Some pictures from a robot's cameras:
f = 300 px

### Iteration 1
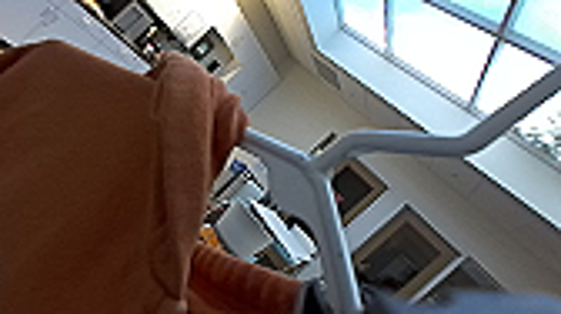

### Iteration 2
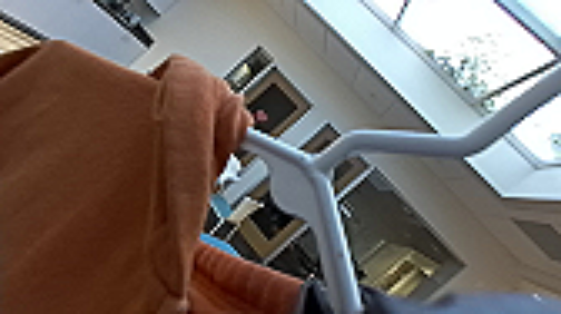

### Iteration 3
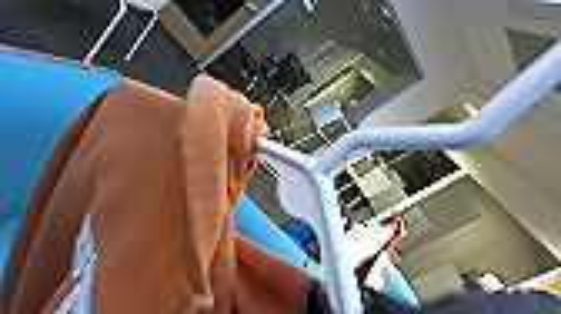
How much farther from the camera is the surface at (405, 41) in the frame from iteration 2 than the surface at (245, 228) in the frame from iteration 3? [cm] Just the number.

272

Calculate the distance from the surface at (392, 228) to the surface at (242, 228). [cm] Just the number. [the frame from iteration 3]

101

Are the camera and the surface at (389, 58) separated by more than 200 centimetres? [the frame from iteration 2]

Yes.

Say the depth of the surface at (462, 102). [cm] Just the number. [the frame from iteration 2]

335

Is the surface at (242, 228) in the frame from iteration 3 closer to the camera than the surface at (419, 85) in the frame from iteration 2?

Yes.

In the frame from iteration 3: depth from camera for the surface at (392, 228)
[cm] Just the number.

149

